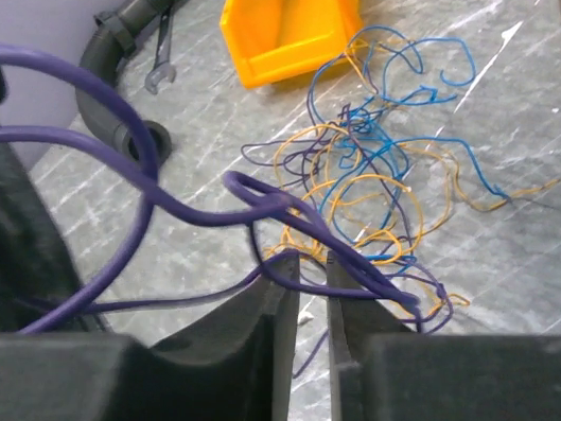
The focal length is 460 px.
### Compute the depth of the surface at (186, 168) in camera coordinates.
50 centimeters

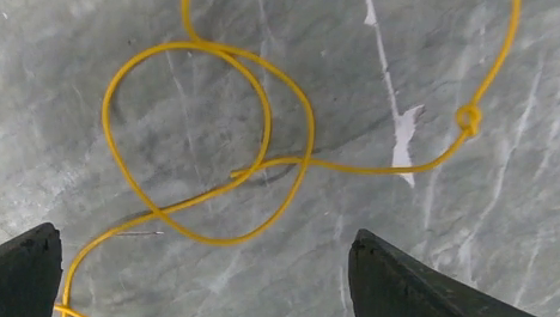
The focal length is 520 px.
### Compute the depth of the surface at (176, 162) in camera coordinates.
18 centimeters

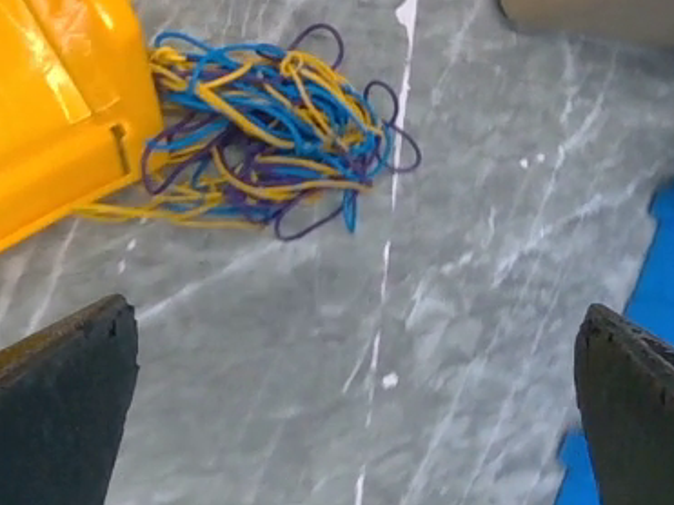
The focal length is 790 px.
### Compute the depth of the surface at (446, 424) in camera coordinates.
36 centimeters

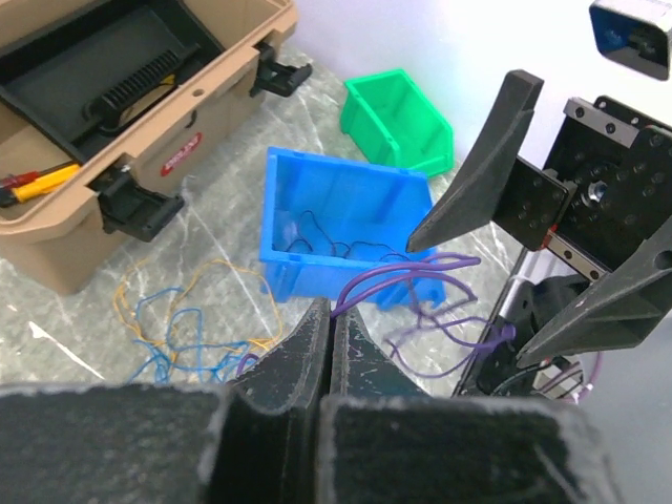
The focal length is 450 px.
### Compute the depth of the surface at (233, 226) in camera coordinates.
61 centimeters

